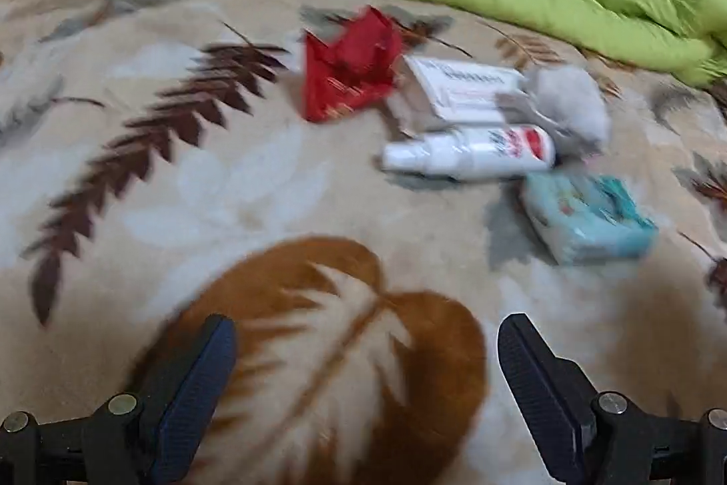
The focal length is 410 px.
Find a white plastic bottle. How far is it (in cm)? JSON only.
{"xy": [513, 149], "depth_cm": 21.2}
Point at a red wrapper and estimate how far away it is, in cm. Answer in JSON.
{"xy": [350, 71], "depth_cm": 24.1}
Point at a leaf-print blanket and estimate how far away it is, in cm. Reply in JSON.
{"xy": [95, 167], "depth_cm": 16.7}
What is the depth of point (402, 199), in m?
0.201
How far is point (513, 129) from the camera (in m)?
0.219
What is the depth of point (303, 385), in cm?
12.9
